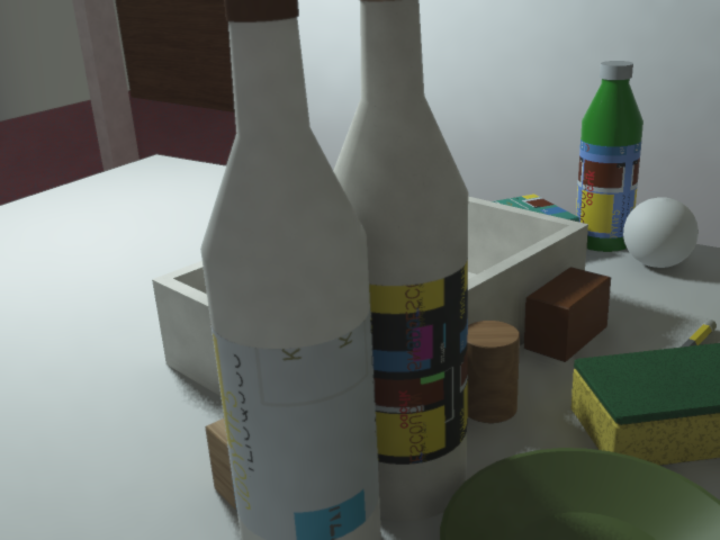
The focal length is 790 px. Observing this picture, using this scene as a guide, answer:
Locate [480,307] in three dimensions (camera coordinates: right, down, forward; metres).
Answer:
(0.089, 0.028, 0.582)

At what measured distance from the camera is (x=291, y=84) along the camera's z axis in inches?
12.85

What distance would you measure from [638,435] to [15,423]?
1.399 feet

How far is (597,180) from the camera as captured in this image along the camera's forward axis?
0.780m

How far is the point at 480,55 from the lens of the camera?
110.4 centimetres

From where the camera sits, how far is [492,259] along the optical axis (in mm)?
743

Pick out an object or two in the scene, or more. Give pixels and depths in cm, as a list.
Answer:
- cylinder (492, 371): 52.6 cm
- block (566, 313): 59.4 cm
- bottle (610, 159): 76.7 cm
- ball (660, 232): 72.5 cm

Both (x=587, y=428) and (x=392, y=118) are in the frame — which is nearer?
(x=392, y=118)

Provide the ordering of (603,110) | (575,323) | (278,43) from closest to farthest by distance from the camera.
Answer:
1. (278,43)
2. (575,323)
3. (603,110)

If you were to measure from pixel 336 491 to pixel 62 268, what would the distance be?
1.825 feet

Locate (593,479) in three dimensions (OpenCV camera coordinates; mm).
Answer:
(136, 122, 463)

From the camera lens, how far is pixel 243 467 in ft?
1.259

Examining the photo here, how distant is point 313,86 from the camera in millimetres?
1290

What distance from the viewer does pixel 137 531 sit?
0.462 meters

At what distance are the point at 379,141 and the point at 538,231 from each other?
34.4 centimetres

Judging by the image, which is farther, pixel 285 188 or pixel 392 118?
pixel 392 118

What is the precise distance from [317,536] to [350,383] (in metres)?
0.082

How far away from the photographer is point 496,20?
1.073m
